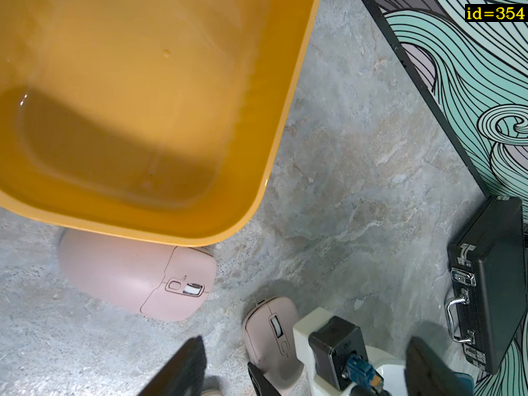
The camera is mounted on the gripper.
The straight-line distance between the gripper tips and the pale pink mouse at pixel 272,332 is 0.216 metres.
